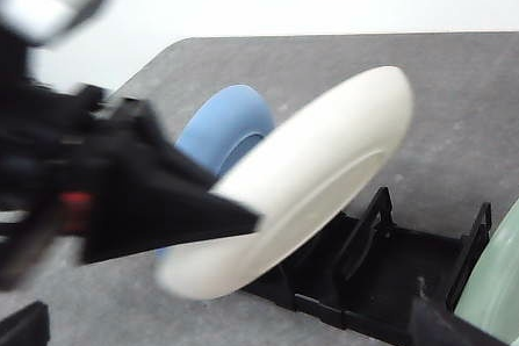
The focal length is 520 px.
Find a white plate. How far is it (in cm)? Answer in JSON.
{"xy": [307, 170], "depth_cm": 26.4}
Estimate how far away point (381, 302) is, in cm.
46.6
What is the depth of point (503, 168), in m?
0.53
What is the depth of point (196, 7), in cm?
102.6
